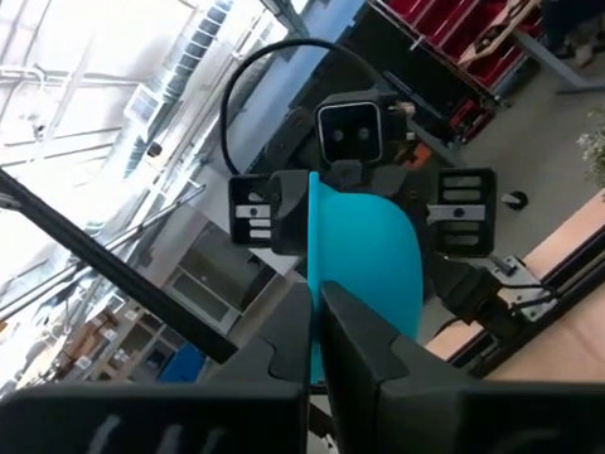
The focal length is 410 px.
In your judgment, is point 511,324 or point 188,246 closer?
point 511,324

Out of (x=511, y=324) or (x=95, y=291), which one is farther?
(x=95, y=291)

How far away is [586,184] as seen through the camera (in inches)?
90.38

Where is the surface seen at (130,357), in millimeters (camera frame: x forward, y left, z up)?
(3800, 1669, -1264)

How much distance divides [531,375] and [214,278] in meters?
4.68

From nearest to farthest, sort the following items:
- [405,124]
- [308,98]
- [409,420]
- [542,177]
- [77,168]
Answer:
[409,420] < [405,124] < [542,177] < [77,168] < [308,98]

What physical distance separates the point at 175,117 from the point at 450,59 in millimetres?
2984

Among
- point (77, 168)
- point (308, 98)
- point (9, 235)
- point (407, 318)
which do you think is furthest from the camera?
point (308, 98)

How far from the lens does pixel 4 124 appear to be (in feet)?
9.12

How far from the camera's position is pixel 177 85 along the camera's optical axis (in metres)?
4.24

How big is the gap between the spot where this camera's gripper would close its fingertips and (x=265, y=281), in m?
5.07

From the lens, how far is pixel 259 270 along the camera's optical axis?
5.13m

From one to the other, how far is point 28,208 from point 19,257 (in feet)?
12.72

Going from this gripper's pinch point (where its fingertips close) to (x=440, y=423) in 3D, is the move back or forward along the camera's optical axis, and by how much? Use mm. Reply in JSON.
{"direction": "back", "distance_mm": 68}

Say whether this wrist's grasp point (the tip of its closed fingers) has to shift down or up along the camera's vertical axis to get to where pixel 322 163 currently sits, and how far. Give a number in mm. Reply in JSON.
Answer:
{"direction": "up", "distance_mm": 69}

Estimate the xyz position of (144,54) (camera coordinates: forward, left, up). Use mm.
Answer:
(3757, 1509, 1640)

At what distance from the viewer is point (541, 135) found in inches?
123.60

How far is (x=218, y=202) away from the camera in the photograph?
528.4 cm

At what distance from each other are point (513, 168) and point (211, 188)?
351.7cm

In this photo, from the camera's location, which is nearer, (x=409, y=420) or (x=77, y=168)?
(x=409, y=420)

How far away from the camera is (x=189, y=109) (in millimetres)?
4697

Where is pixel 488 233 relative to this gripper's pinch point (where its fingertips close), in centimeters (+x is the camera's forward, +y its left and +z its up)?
(15.0, -11.2, 1.5)

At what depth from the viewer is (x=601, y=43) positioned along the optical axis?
125.41 inches

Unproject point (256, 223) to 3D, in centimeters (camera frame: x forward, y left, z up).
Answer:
(31.8, 3.7, 0.2)

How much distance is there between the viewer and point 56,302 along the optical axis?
13.038 ft

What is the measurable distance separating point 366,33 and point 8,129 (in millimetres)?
3465

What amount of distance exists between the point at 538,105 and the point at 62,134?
4.09 m
